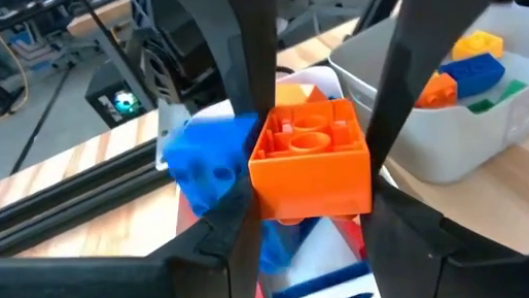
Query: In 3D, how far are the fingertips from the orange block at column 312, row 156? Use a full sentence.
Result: The orange block at column 312, row 156 is located 0.025 meters from the end effector's fingertips.
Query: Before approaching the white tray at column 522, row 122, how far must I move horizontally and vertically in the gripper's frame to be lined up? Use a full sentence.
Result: To line the gripper up with the white tray at column 522, row 122 in its own frame, it should move 0.172 meters right and 0.020 meters down.
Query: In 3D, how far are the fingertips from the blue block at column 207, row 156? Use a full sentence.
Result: The blue block at column 207, row 156 is located 0.035 meters from the end effector's fingertips.
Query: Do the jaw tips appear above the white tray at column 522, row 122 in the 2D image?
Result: No.
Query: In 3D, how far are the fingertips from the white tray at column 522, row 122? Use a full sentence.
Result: The white tray at column 522, row 122 is located 0.221 meters from the end effector's fingertips.
